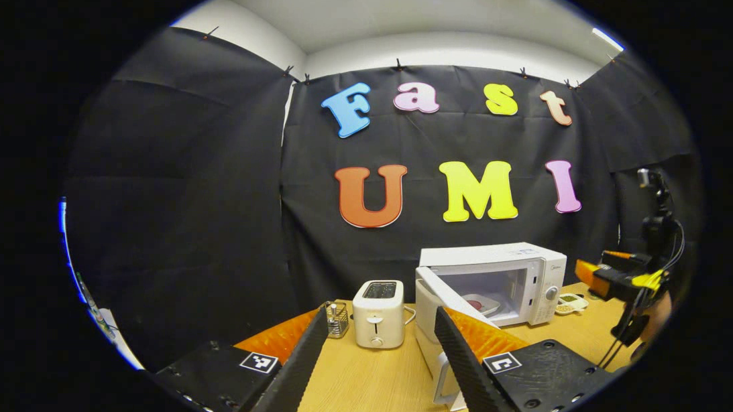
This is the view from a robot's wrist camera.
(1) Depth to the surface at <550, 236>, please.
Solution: 663 mm
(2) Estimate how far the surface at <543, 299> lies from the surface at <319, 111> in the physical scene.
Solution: 1215 mm
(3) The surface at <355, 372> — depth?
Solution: 312 mm
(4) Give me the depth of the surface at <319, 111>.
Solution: 967 mm
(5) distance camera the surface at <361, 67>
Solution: 1018 mm
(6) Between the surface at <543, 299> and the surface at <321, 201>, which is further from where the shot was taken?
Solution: the surface at <321, 201>
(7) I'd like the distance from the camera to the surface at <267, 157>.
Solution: 801 mm
